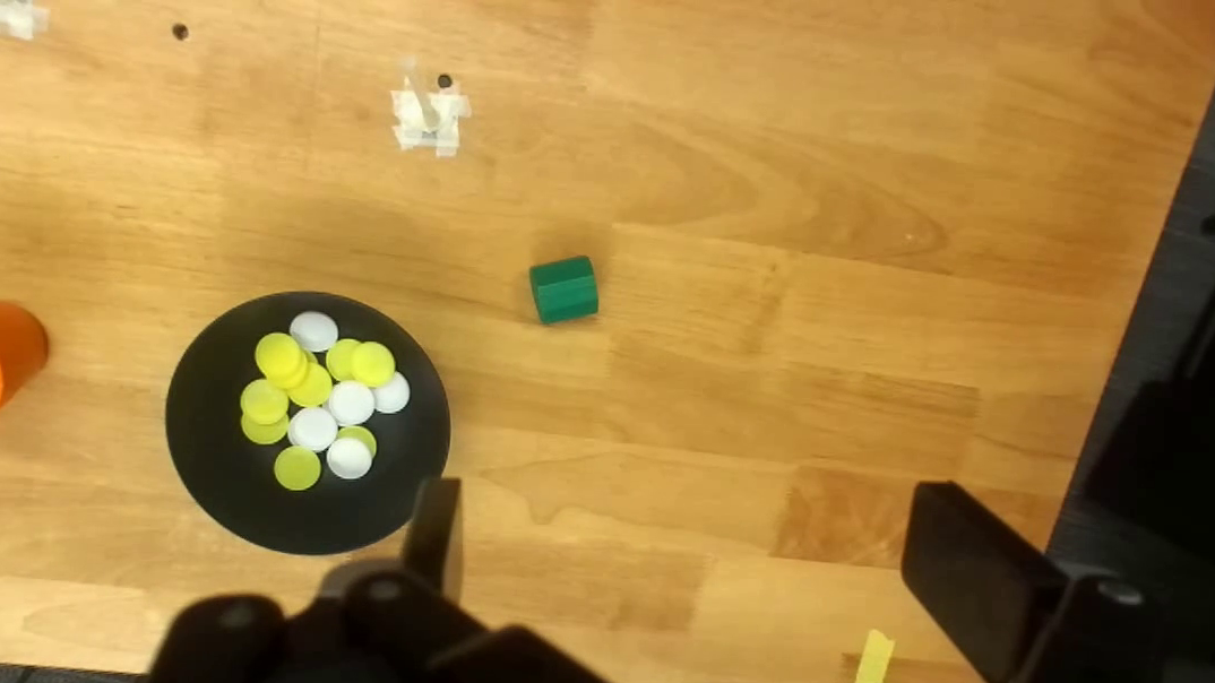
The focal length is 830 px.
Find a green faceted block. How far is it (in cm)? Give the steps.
Location: (563, 291)
Endpoints: (533, 297), (596, 284)
Span in pixels = sqrt((596 - 533)^2 + (297 - 284)^2) = 64 px
Physical span ≈ 4.1 cm
Distance = focal length * physical span / span in pixels = 830 * 4.1 / 64 = 53.2 cm
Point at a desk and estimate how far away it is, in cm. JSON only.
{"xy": [815, 383], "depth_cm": 59.8}
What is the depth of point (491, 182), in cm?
53.7
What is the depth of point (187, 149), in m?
0.516
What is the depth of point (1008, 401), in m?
0.616
